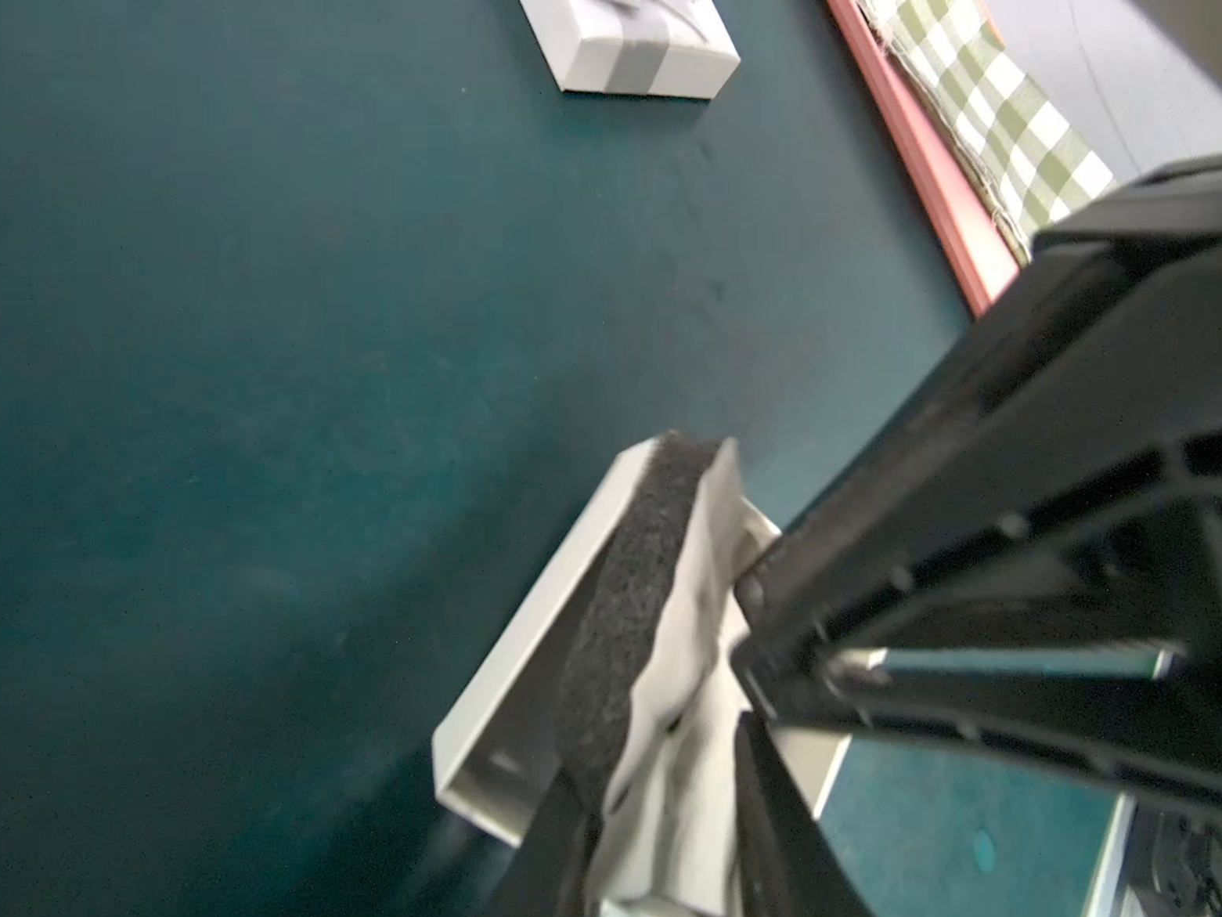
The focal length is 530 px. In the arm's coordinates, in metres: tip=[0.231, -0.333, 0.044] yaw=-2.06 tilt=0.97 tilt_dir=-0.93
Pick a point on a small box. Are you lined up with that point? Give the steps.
Small box: at (654, 47)
Spot straight below the gripper: (592, 733)
Error right in the picture ~ 0.000 m
Error up in the picture ~ 0.195 m
Picture right, in the arm's axes = (cos(yaw), sin(yaw)) = (cos(-2.06), sin(-2.06)) = (-0.470, -0.883)
Picture up, in the arm's axes = (-sin(yaw), cos(yaw)) = (0.883, -0.470)
Move = error right * picture right + error up * picture up = 0.000 * (-0.470, -0.883) + 0.195 * (0.883, -0.470) = (0.172, -0.092) m
Goal = tip + move = (0.231, -0.333) + (0.172, -0.092) = (0.403, -0.425) m
Distance to move = sqrt(0.172**2 + (-0.092)**2) = 0.195 m
Lined up (within 0.02 m)? 0.195 >= 0.02, so no
